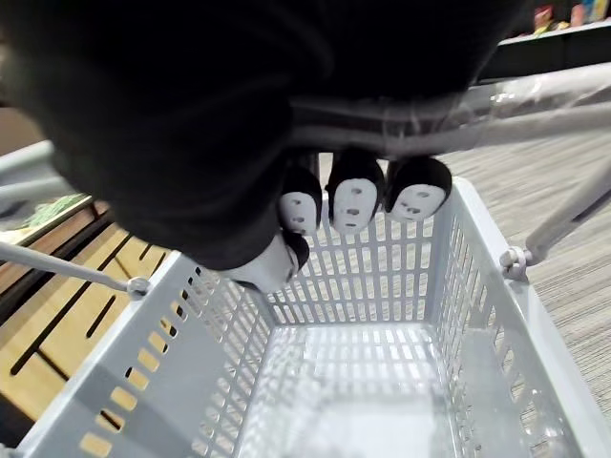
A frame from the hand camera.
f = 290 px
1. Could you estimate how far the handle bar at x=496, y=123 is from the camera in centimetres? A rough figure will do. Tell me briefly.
The distance between the lens and the handle bar at x=496, y=123 is 6 cm.
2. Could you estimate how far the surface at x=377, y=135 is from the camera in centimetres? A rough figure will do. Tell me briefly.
The distance between the lens and the surface at x=377, y=135 is 7 cm.
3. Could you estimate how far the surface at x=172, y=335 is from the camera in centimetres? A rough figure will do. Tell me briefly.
The distance between the lens and the surface at x=172, y=335 is 24 cm.
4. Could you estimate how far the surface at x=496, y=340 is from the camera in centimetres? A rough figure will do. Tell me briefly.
The distance between the lens and the surface at x=496, y=340 is 15 cm.
